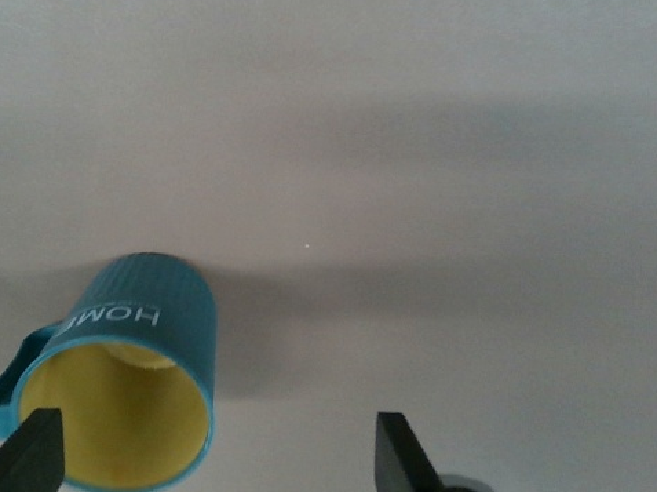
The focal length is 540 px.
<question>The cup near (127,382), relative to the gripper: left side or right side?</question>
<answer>Left, that's it.</answer>
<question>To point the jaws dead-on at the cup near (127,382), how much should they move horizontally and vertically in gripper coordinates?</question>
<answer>It's 63 millimetres left and 43 millimetres down.</answer>
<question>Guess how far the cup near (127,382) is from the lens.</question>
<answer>Maybe 303 millimetres.</answer>
